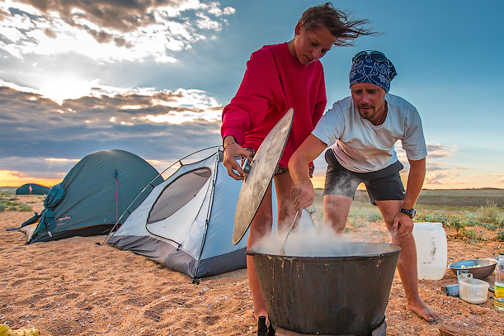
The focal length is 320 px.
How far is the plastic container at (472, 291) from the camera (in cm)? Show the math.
Edges: (459, 285), (489, 285)
Physical size ≈ 26.7 cm
Size in the image = 489 - 459 = 30 px
Distance = focal length · physical size / size in the image = 320 · 26.7 / 30 = 284.8 cm
